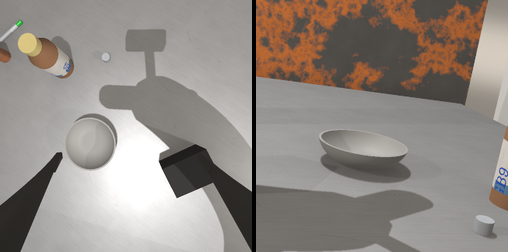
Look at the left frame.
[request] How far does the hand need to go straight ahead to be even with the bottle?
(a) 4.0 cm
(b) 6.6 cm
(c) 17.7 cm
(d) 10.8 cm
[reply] (c)
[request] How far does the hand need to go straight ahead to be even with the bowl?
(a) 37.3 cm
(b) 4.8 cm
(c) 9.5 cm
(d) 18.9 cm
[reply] (d)
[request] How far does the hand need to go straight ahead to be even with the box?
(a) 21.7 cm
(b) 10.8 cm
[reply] (b)
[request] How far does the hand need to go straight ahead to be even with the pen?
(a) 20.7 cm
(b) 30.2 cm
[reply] (b)
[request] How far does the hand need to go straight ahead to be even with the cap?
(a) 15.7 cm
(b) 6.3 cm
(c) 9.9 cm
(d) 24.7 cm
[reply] (d)
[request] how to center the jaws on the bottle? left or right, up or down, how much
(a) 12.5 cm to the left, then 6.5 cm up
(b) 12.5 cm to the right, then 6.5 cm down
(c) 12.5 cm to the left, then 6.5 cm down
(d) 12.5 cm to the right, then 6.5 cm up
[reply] (a)
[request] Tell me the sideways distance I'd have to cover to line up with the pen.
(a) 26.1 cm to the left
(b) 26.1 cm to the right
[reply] (a)
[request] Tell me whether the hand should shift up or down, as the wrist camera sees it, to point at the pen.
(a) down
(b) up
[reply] (b)
